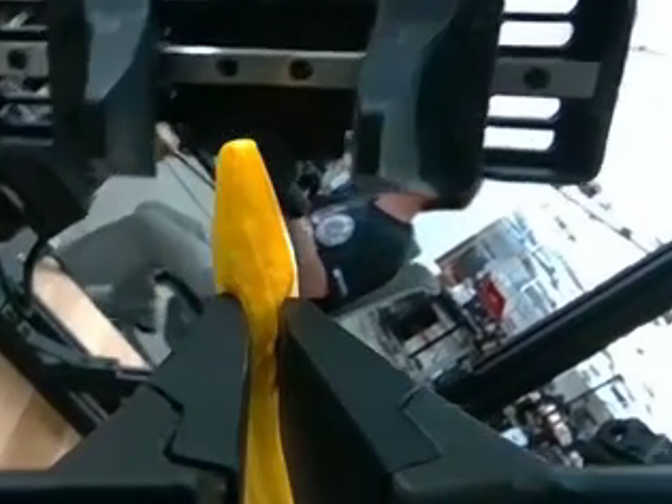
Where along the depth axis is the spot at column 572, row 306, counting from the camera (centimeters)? Around 58.8 centimeters
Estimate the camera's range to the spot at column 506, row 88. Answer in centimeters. Around 19.1 centimeters
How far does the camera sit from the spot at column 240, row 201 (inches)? Around 4.1 inches
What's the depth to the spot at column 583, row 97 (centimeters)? Around 19.4 centimeters
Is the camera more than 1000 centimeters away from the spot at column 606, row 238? No
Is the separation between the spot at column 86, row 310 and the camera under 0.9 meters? Yes
